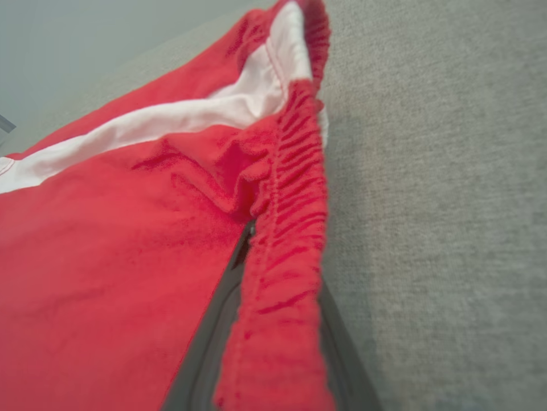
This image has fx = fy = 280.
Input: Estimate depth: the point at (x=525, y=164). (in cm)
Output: Close to 8.4 cm.
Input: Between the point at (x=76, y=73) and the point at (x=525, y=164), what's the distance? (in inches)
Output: Approximately 36.8 in.
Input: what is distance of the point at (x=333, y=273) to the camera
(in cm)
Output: I'd say 8.9 cm.
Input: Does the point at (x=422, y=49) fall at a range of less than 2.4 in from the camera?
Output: No
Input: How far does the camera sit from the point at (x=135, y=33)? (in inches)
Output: It's about 24.3 in away.
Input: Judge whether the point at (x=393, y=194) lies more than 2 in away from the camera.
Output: Yes
